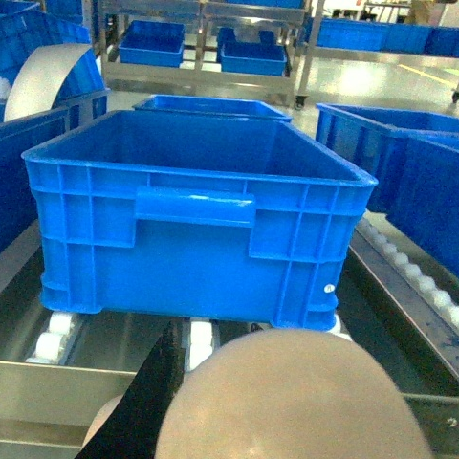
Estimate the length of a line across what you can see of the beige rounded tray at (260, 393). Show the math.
Actual size ~ 4.2 cm
Edge pixels: (176, 393), (402, 393)
Size in pixels = 402 - 176 = 226 px
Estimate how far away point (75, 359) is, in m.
0.396
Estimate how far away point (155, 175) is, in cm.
33.1
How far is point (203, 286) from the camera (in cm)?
38.8
